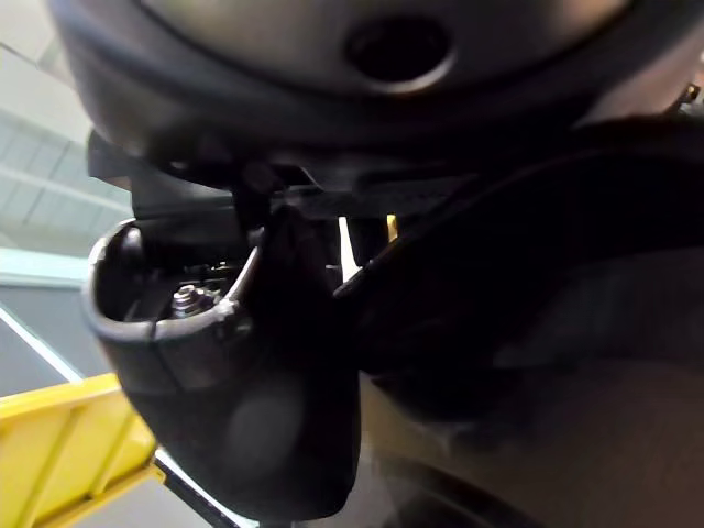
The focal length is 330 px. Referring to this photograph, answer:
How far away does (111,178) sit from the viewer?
54 millimetres

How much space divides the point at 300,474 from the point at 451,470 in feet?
0.10

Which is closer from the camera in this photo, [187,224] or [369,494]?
[187,224]

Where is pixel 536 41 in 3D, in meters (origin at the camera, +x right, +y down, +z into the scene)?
(0.022, -0.029, 0.042)

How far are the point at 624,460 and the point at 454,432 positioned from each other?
29 mm

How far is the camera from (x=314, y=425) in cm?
6.0

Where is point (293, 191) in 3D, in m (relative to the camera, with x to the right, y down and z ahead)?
(-0.014, -0.017, 0.073)

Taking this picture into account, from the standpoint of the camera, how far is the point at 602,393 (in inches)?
2.17

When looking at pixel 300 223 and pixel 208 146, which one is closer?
pixel 208 146

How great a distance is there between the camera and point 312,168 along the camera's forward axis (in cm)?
5.2

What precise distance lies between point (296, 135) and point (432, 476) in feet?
0.23

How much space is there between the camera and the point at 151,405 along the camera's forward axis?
4.6cm

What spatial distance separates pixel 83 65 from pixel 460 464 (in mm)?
86

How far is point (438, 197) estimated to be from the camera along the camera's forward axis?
0.06 m

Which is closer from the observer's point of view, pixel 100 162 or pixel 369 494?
pixel 100 162

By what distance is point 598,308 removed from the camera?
0.203 feet

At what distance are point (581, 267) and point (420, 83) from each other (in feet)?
0.15

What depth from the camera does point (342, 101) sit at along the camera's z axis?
50mm

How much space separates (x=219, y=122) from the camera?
0.04m

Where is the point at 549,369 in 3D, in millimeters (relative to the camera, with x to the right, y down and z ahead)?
(37, 19, 64)

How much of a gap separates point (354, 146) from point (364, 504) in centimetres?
7.6
